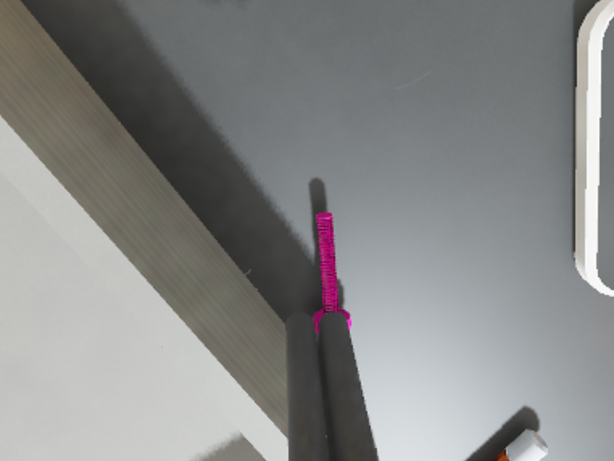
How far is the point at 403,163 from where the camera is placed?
13.6cm

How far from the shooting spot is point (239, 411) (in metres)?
0.109

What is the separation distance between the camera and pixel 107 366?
0.150m

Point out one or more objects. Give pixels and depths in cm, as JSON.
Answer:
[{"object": "bolt", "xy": [327, 269], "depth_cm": 13.9}]

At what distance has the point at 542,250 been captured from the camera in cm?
14.7

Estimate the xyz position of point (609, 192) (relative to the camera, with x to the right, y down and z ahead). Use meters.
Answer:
(0.070, -0.009, 0.133)

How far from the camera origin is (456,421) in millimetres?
166

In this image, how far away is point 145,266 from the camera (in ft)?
0.328

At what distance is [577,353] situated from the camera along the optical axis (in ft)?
0.521

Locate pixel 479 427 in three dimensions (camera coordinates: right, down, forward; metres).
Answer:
(0.050, 0.057, 0.167)

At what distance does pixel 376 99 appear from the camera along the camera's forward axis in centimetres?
13.0
